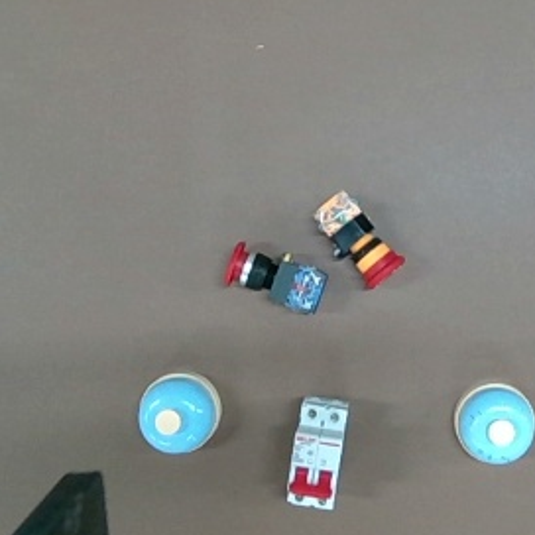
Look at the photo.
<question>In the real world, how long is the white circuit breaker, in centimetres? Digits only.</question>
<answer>7.7</answer>
